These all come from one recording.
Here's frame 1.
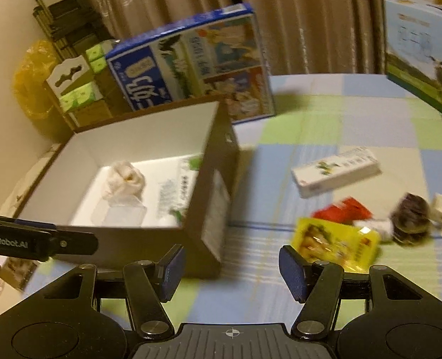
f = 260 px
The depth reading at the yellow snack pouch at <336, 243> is 284 mm.
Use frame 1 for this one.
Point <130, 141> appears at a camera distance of 501 mm.
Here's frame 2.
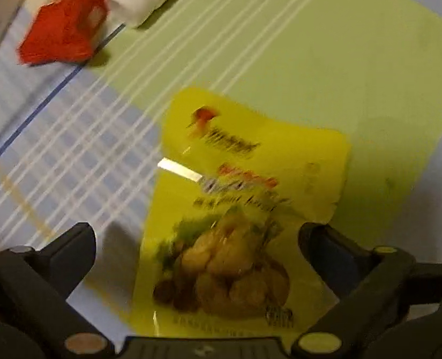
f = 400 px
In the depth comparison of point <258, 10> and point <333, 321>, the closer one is point <333, 321>.
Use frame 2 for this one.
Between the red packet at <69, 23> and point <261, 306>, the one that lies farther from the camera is the red packet at <69, 23>.
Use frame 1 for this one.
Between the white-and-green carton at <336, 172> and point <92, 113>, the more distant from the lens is point <92, 113>.
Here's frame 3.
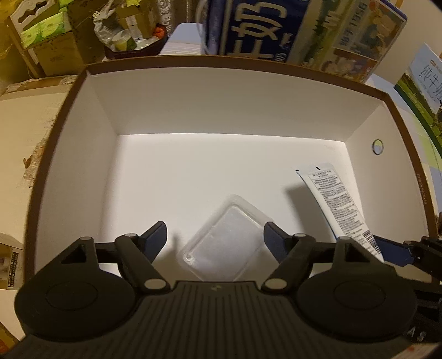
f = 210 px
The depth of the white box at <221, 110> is 219 mm.
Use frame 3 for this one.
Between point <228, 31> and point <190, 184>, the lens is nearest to point <228, 31>.
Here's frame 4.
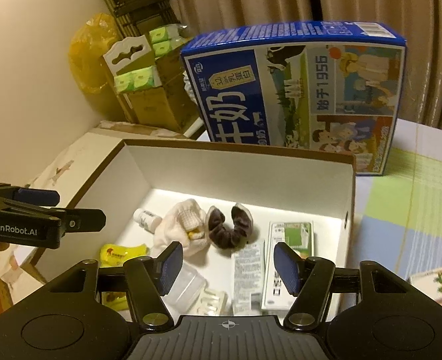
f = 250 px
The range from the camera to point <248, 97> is 311 mm.
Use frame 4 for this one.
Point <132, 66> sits 1137 mm from the camera.
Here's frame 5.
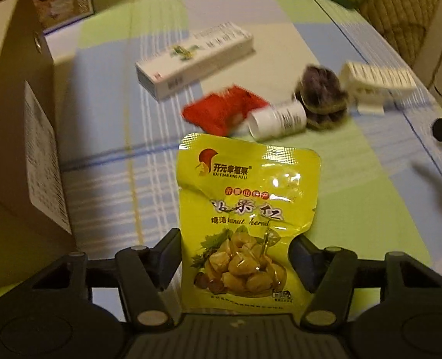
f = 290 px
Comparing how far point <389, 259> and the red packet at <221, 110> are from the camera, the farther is the red packet at <221, 110>.
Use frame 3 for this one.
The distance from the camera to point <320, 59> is 224 mm.
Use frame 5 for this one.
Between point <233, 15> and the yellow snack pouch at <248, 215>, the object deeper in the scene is point <233, 15>.
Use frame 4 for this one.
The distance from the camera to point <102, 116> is 1464 mm.
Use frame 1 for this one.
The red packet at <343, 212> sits 302 mm from the camera.
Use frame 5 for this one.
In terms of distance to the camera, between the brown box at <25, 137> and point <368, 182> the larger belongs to point <368, 182>.
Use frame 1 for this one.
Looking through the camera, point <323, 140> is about 437 mm away.
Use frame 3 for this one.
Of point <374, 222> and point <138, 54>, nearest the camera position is point <374, 222>.
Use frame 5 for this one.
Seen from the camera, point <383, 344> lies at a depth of 46 mm.
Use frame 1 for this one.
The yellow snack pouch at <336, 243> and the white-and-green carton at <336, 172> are 107 mm apart.
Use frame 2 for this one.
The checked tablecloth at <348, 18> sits 195 mm from the camera.
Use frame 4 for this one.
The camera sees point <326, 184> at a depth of 280 mm.
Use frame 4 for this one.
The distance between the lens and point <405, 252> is 252 mm.
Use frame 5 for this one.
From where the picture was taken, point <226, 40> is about 278 mm away.
